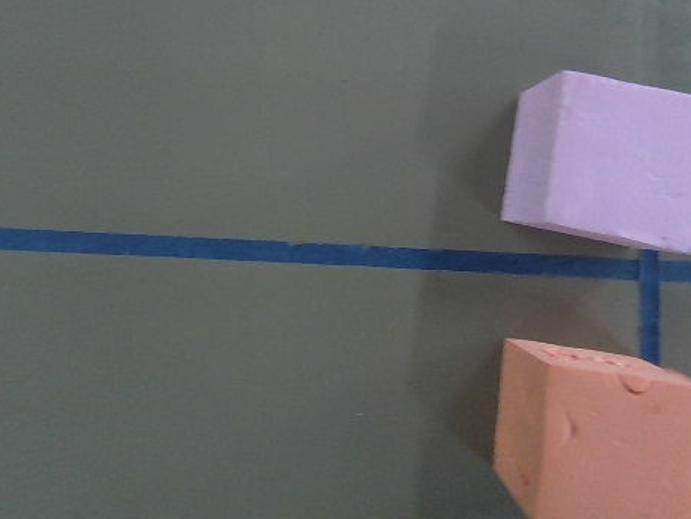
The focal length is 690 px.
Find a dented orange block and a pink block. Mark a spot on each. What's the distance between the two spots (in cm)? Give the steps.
Dented orange block: at (601, 430), depth ~ 25.8 cm
Pink block: at (614, 156), depth ~ 26.4 cm
Difference across the image ~ 10.3 cm
Depth difference = 26.4 - 25.8 = 0.6 cm
Total distance = sqrt(difference across the image**2 + depth difference**2) = sqrt(10.3**2 + 0.6**2) = 10.3 cm
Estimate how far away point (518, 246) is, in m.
0.32
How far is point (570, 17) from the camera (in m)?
0.33
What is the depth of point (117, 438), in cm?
31.2
